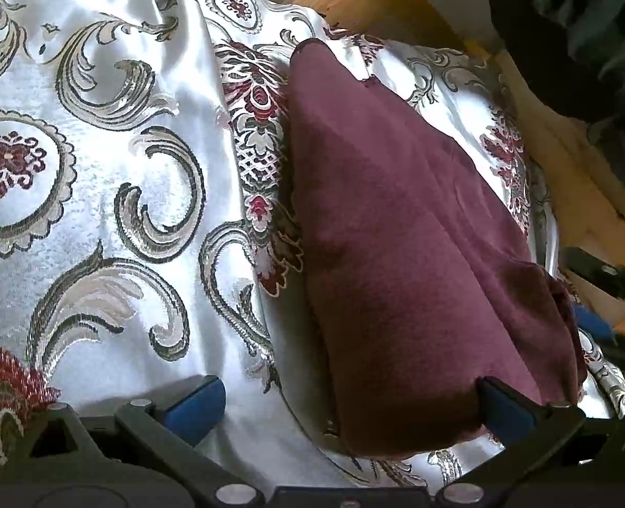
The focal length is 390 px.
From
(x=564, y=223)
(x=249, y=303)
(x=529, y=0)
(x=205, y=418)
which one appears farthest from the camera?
(x=564, y=223)

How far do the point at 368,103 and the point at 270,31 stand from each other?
15.1 cm

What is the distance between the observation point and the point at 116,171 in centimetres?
15.2

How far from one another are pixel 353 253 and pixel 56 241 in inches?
4.90

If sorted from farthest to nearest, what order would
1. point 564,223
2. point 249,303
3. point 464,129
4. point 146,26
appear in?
point 564,223
point 464,129
point 146,26
point 249,303

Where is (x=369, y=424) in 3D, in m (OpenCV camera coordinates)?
(0.022, 0.068, 0.144)

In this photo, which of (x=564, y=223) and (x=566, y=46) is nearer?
(x=566, y=46)

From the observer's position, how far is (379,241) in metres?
0.175

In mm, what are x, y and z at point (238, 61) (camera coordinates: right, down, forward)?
(-52, -131, 241)

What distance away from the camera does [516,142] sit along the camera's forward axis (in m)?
0.461

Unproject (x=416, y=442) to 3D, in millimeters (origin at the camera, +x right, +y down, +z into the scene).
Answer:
(40, 74, 138)

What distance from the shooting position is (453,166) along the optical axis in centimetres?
29.7

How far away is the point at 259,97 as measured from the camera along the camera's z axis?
234mm

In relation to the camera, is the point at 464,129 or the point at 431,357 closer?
the point at 431,357

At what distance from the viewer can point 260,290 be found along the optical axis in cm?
18.8

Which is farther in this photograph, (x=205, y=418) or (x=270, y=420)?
(x=270, y=420)

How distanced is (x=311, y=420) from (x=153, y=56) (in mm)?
211

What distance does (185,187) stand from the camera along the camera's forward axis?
0.572 feet

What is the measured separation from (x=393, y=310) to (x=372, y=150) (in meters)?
0.112

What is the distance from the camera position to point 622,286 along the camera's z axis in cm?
19.5

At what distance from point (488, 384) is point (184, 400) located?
0.343 ft

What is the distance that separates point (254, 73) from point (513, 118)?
1.275 ft

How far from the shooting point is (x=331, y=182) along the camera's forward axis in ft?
0.651
